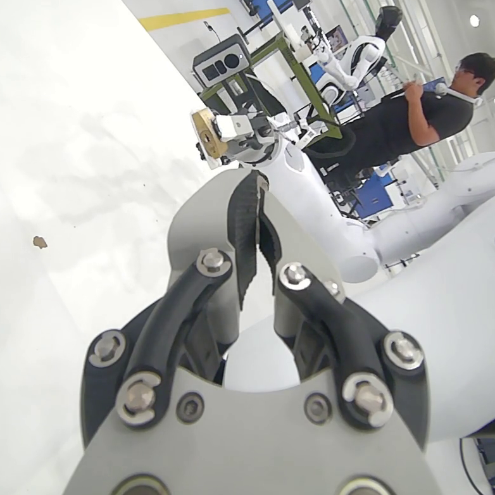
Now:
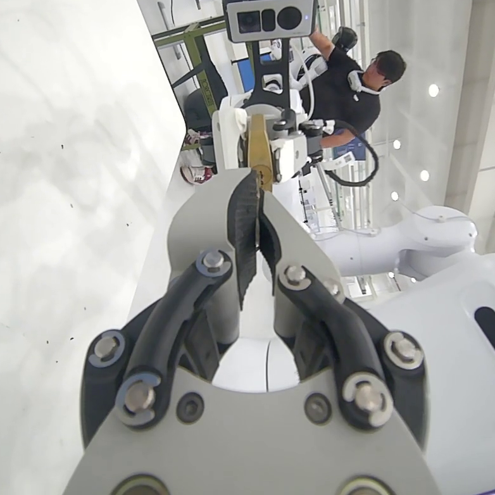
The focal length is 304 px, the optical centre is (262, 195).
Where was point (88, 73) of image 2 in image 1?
[152, 132]
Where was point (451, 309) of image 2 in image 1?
[476, 241]
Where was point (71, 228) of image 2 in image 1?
[159, 233]
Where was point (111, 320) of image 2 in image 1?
hidden
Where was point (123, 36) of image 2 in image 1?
[174, 99]
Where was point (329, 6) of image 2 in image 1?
out of view
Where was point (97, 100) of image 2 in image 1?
[162, 148]
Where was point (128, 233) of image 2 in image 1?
hidden
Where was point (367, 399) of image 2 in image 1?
on the gripper
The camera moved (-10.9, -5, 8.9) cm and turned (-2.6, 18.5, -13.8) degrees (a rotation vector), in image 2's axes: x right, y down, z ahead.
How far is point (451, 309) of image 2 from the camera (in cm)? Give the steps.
Match in image 1: (476, 241)
Lens distortion: too large to triangulate
Depth: about 35.9 cm
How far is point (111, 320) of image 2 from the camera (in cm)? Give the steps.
Match in image 1: hidden, so can't triangulate
Depth: about 31.6 cm
